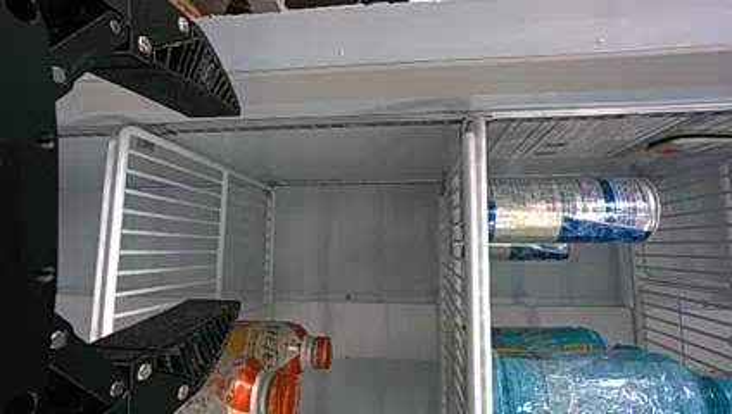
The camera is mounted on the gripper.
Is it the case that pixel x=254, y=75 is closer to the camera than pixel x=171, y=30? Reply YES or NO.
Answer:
NO
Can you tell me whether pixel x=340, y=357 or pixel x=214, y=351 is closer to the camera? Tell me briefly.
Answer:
The closer one is pixel x=214, y=351.
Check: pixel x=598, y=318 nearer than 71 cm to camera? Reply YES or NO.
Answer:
YES
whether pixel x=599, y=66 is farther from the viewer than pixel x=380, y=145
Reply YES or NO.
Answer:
NO
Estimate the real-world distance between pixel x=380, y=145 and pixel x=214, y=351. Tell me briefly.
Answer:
It comes to 28.0 cm.
